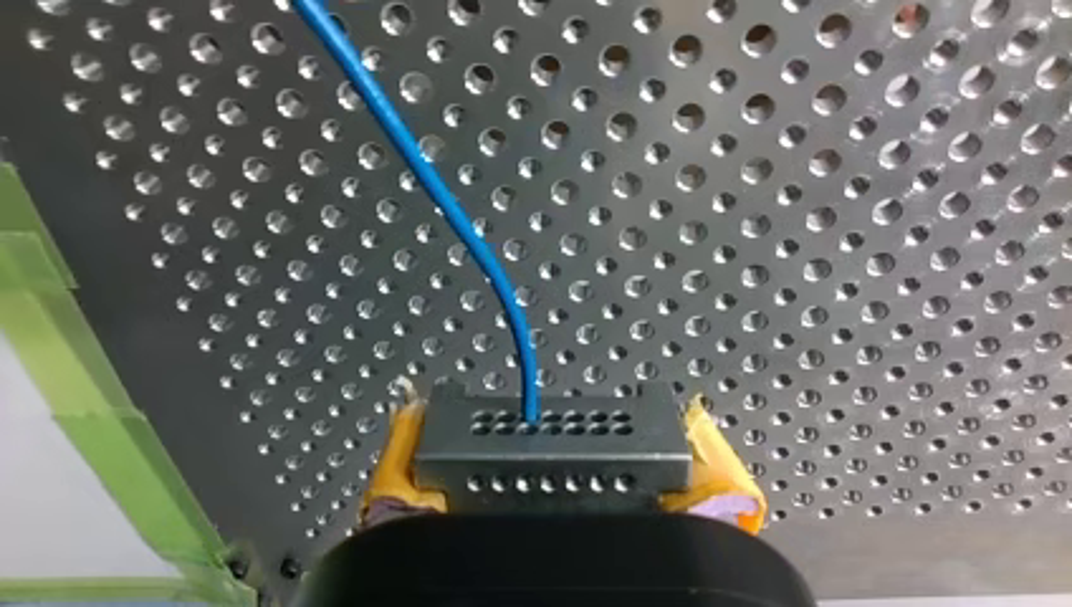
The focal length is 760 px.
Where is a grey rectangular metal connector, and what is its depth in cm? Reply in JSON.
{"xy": [590, 461], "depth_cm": 11.1}
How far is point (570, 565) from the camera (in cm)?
7.7
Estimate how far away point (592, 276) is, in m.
0.268
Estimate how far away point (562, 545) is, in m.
0.080
